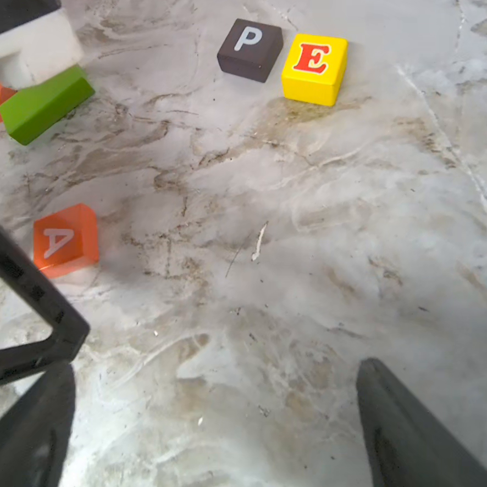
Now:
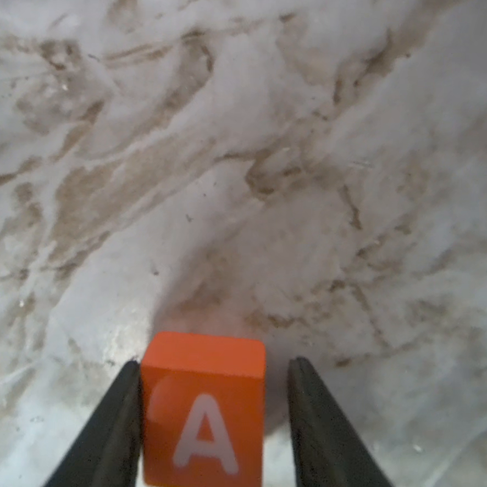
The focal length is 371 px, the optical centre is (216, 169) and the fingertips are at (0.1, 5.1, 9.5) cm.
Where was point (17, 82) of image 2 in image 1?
[101, 112]
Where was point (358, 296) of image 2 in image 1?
[168, 244]
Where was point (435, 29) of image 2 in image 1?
[243, 154]
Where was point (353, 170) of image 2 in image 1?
[192, 192]
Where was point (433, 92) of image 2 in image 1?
[233, 176]
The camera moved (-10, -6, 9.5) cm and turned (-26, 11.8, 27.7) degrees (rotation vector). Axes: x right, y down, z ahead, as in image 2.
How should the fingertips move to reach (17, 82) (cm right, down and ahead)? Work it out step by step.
In image 1: (101, 112)
Lens distortion: small, but non-square pixels can throw off triangulation
Estimated depth ≈ 9.9 cm
Right of the camera = (x - centre x) × depth / focal length = (17 - 216) × 9.9 / 371 = -5.3 cm
Down from the camera = (y - centre y) × depth / focal length = (82 - 169) × 9.9 / 371 = -2.3 cm
Offset = (right, down, depth) - fingertips = (-5.3, -2.3, 9.9) - (0.1, 5.1, 9.5) = (-5.4, -7.4, 0.4) cm
Between the fingers? no
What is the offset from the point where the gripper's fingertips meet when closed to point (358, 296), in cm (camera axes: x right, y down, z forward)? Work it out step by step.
In image 1: (168, 244)
Lens distortion: small
Corrected for the turn = (168, 244) rotated by (26, -11.8, -27.7) degrees = (90, 112)
Parallax in x = 90 - 358 = -268 px
Pixels from centre = 90 - 216 = -126 px
Depth = (focal length × move right - pixels from centre × move ahead) / parallax = (371 × (-10) - (-126) × 9.5) / (-268) = (-3710 - (-1197)) / (-268) = -2513 / (-268) = 9.4 cm
Right of the camera ≈ 3.6 cm
Down from the camera ≈ 3.0 cm
Offset = (right, down, depth) - fingertips = (3.6, 3.0, 9.4) - (0.1, 5.1, 9.5) = (3.5, -2.1, -0.1) cm
Between the fingers? no
